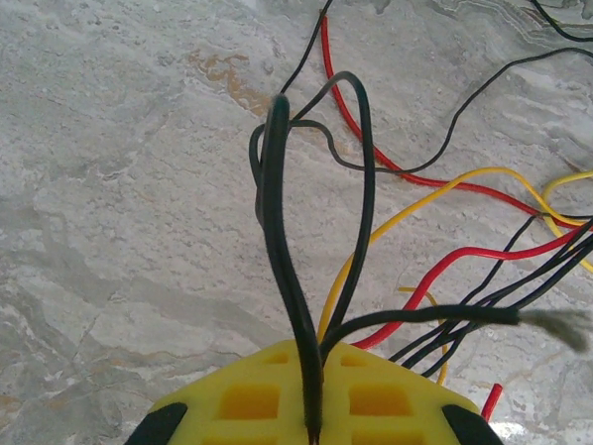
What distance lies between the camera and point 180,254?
6.89 inches

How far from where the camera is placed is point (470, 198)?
18.5cm

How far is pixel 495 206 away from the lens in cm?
18.5

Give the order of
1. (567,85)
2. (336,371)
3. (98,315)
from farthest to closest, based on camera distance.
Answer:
(567,85) > (98,315) > (336,371)

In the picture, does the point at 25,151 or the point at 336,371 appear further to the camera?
the point at 25,151

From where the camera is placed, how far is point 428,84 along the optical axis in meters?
0.188

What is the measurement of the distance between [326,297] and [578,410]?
133 mm

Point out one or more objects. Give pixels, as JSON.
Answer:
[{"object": "looped black cable", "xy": [275, 218]}]

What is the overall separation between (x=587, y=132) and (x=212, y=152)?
188 millimetres

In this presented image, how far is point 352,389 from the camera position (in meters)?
0.070

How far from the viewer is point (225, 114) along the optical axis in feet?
0.594

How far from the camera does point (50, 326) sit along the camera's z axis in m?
0.169

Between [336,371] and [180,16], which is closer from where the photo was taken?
[336,371]

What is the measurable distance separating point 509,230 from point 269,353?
15.1 cm

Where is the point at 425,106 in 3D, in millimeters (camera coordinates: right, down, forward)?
(63, -57, 187)

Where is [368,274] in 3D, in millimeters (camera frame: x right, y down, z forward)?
(33, 24, 179)

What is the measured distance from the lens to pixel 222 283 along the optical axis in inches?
6.89

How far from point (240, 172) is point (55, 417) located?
0.131 metres
